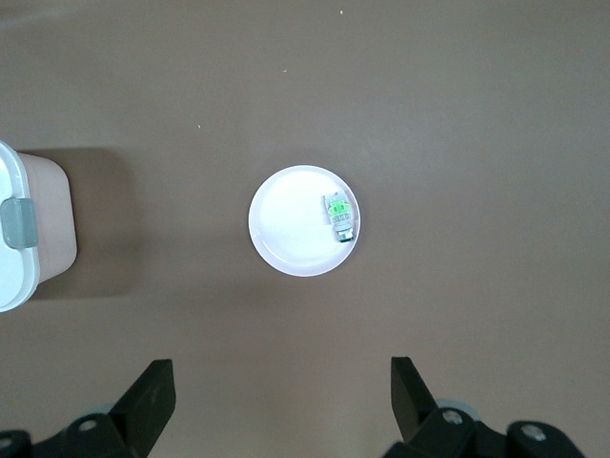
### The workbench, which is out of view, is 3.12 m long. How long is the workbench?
The workbench is 3.12 m long.

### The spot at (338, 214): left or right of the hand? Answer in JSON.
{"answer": "right"}

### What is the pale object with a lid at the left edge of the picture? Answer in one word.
Container

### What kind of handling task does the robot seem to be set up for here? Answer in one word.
Picking

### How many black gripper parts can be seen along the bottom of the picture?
Two

